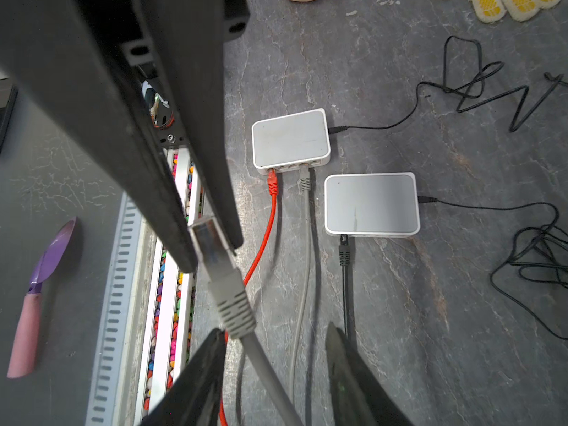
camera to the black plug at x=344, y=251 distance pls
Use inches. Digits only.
11.2
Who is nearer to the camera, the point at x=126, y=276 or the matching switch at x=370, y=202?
matching switch at x=370, y=202
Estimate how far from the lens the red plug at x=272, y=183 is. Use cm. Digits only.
31.9
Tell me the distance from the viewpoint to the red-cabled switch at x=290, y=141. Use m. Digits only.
0.320
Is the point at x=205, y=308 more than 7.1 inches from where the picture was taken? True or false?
true
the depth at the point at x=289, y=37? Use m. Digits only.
0.388
